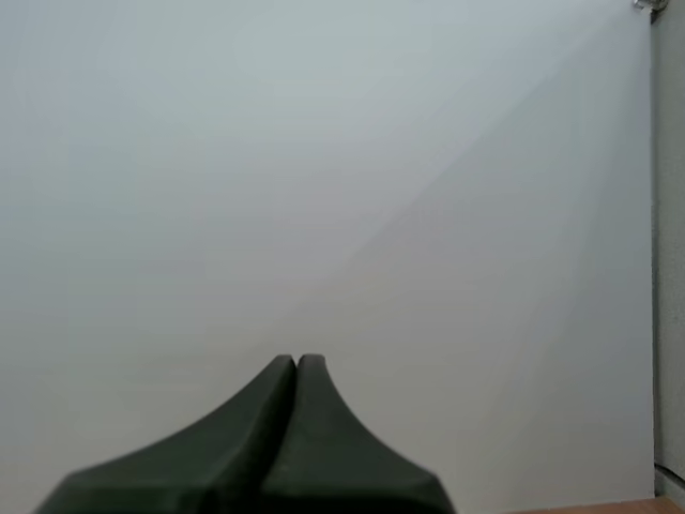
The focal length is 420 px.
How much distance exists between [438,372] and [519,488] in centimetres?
19.7

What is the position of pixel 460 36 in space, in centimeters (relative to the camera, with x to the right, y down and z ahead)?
(13.3, -26.4, 48.5)

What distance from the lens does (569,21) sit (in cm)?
49.2

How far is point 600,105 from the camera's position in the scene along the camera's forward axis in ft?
1.642

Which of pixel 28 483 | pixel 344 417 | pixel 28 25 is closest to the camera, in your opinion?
pixel 344 417

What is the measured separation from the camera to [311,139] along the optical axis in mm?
487

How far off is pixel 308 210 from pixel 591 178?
0.350m

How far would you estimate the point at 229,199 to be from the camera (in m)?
0.488

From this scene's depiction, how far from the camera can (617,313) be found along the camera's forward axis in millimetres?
525

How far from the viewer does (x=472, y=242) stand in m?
0.507

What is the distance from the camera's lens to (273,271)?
49.8 centimetres

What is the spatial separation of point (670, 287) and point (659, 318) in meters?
0.046

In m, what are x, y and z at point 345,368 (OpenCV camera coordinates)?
(-0.003, 0.134, 0.514)

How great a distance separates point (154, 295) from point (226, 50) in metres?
0.298

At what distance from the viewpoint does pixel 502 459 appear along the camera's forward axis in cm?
53.6

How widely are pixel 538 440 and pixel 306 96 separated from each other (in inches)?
20.56

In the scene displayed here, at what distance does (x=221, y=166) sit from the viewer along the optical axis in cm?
48.5

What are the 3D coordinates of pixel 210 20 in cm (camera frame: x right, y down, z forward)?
(-15.8, -27.6, 47.3)

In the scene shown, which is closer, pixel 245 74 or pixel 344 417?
pixel 344 417

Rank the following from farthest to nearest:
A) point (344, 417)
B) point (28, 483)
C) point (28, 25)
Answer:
point (28, 483), point (28, 25), point (344, 417)

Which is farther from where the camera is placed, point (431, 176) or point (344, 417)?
point (431, 176)

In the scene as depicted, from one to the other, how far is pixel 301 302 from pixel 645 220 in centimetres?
44.3

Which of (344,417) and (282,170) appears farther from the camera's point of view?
(282,170)
